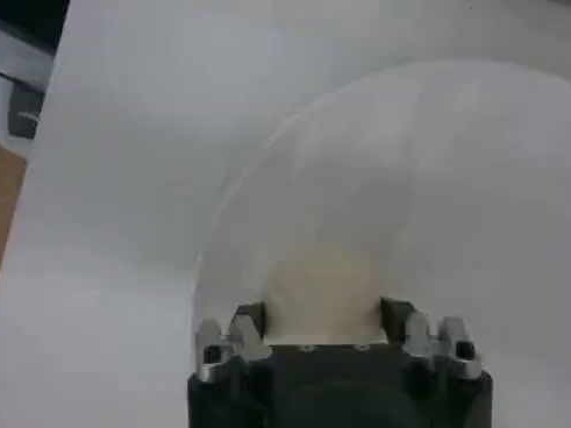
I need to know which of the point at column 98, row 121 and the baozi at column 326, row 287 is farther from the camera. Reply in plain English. In terms of distance to the camera, between the point at column 98, row 121 and the baozi at column 326, row 287 the larger belongs to the point at column 98, row 121.
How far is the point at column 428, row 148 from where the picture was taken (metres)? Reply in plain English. The point at column 428, row 148 sits 0.227 m from the camera.
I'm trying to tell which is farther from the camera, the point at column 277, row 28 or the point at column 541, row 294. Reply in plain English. Of the two, the point at column 277, row 28 and the point at column 541, row 294, the farther is the point at column 277, row 28.
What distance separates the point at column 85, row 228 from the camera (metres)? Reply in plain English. The scene depth at the point at column 85, row 228 is 0.260 m.
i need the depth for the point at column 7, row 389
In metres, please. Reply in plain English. The point at column 7, row 389 is at a depth of 0.257 m.
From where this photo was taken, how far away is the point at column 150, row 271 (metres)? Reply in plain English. From where the picture was taken, the point at column 150, row 271 is about 0.253 m away.
